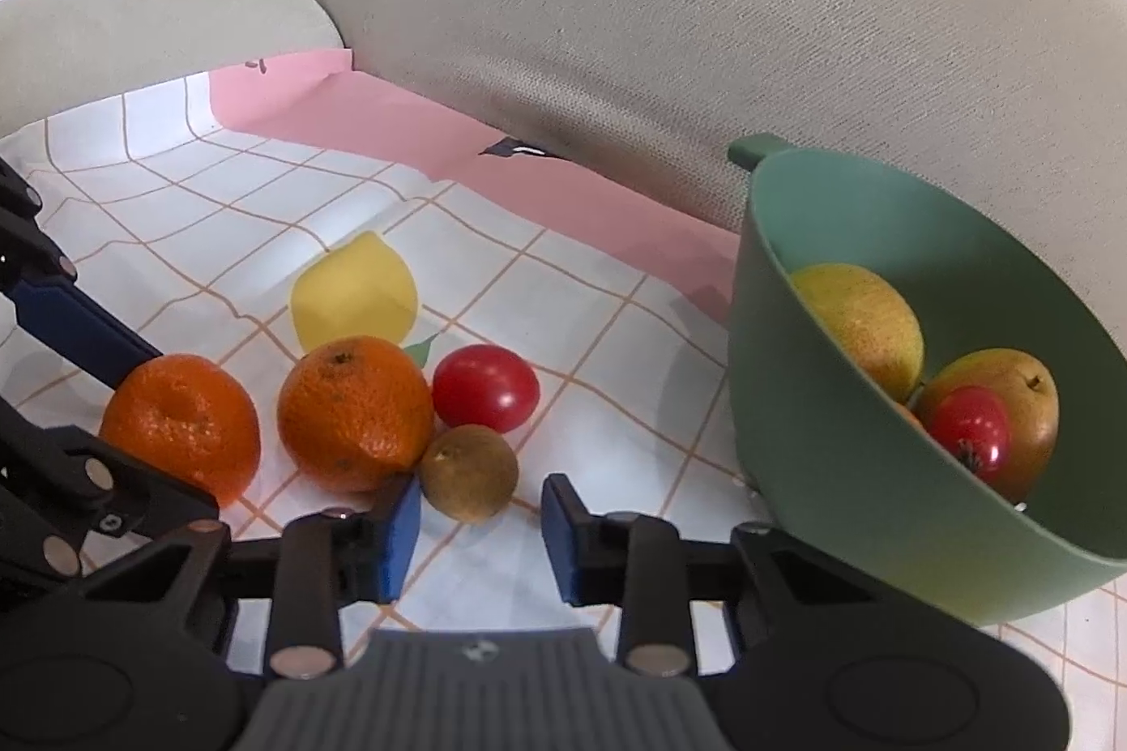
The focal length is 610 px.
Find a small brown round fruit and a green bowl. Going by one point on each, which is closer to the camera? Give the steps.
Small brown round fruit: at (471, 465), depth ≈ 14.6 cm
Green bowl: at (848, 476), depth ≈ 12.3 cm
Compare the depths: 12.3 < 14.6
Answer: green bowl
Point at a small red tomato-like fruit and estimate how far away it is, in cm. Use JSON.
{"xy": [484, 385], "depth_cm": 17.4}
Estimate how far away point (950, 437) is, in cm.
13.3
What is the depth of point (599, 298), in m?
0.233
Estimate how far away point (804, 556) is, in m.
0.075
